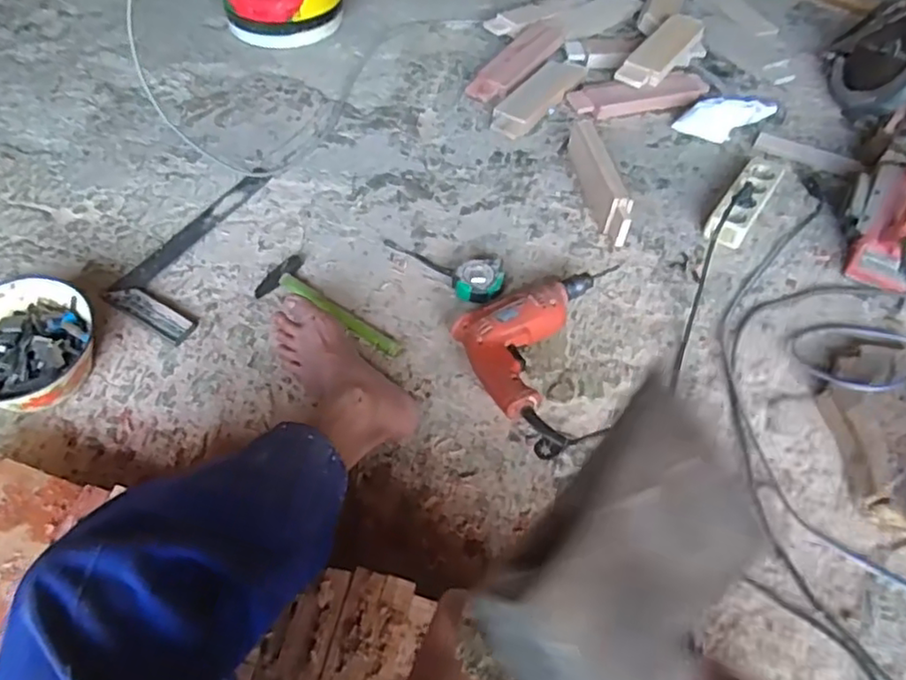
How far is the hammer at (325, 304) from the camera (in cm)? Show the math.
Edge pixels: (258, 285), (402, 349)
Real size parallel to the image plane ≈ 22.6 cm
Size in pixels = √((402 - 258)² + (349 - 285)²) = 158 px
Focal length ≈ 650 px
Distance = focal length · real size / size in pixels = 650 · 22.6 / 158 = 93.0 cm
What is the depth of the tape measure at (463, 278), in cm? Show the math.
Edge pixels: (384, 245), (502, 264)
Real size parallel to the image plane ≈ 17.8 cm
Size in pixels = √((502 - 384)² + (264 - 245)²) = 120 px
Distance = focal length · real size / size in pixels = 650 · 17.8 / 120 = 96.4 cm
